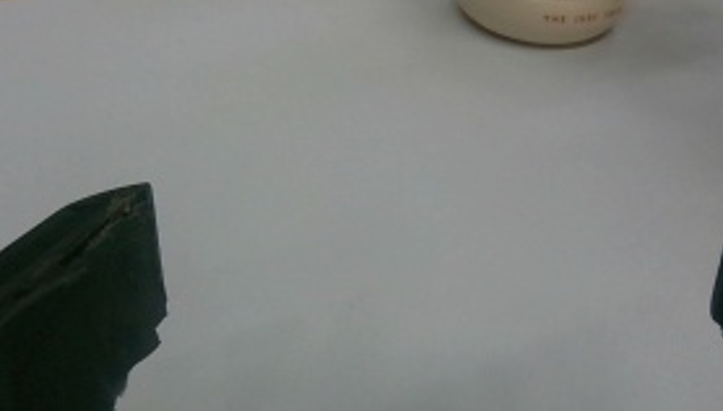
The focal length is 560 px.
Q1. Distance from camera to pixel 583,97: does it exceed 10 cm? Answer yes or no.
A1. Yes

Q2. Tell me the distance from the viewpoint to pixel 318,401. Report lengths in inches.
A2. Approx. 6.7 in

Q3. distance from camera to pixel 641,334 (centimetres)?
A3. Approx. 18.6 cm

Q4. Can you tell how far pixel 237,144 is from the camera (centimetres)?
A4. Approx. 25.2 cm

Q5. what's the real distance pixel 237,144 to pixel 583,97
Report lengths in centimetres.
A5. Approx. 17.3 cm

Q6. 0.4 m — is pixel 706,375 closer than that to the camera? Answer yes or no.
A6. Yes

